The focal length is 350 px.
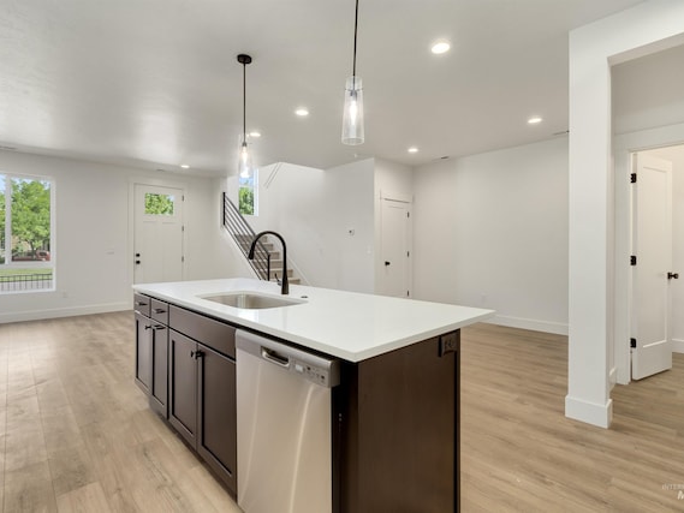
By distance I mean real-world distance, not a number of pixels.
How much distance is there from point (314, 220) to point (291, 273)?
119 centimetres

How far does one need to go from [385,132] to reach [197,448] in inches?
156

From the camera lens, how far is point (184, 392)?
6.62 ft

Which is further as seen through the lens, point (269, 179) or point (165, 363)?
point (269, 179)

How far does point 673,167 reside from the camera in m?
4.03

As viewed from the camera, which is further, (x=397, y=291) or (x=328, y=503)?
(x=397, y=291)

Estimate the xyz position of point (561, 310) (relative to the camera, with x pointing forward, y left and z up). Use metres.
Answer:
(4.75, -2.97, -0.73)

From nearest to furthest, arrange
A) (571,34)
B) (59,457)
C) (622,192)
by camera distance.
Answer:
(59,457) → (571,34) → (622,192)

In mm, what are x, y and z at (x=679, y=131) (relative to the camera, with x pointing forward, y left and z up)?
(2879, -2745, 1017)

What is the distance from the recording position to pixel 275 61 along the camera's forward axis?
2775 millimetres

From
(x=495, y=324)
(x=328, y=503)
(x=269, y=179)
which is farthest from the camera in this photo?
(x=269, y=179)

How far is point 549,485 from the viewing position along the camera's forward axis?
5.84 feet

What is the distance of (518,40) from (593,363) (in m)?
2.31

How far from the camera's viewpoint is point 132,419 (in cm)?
243

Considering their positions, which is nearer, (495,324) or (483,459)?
(483,459)

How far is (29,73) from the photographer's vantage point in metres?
2.91

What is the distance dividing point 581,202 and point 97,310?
7.22 metres

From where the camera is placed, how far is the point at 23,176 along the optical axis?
18.1 ft

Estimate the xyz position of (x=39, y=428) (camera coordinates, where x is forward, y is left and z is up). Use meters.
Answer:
(2.31, 2.05, -1.16)

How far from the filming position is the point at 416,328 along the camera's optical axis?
4.34ft

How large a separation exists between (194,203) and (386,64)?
5.86m

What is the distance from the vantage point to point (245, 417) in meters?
1.47

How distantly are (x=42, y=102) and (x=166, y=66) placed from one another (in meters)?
1.76
